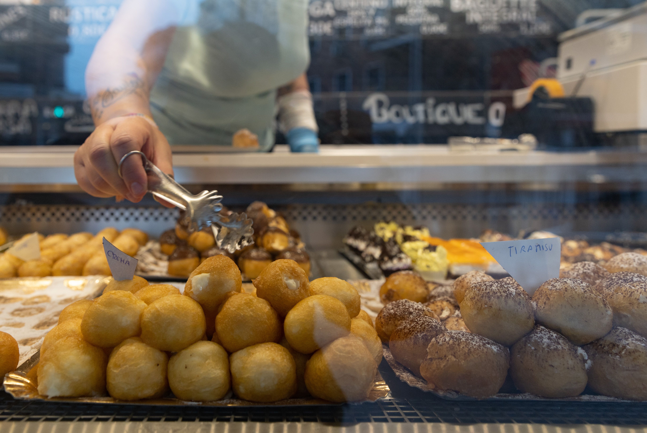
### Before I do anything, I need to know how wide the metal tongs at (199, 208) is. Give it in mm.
The metal tongs at (199, 208) is approximately 49 mm in width.

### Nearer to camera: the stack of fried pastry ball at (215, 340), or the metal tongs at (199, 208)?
Measured from the camera, the closer of the stack of fried pastry ball at (215, 340) and the metal tongs at (199, 208) is the stack of fried pastry ball.

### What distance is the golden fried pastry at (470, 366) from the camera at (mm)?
From where the picture was taken, the golden fried pastry at (470, 366) is about 462 mm away.

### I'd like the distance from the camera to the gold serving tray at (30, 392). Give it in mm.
The gold serving tray at (30, 392) lies at roughly 457 mm from the camera.

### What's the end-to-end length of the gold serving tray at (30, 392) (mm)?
The maximum extent of the gold serving tray at (30, 392) is roughly 329 mm.

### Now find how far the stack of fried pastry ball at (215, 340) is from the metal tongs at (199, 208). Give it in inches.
The distance of the metal tongs at (199, 208) from the stack of fried pastry ball at (215, 340) is about 5.8 in.

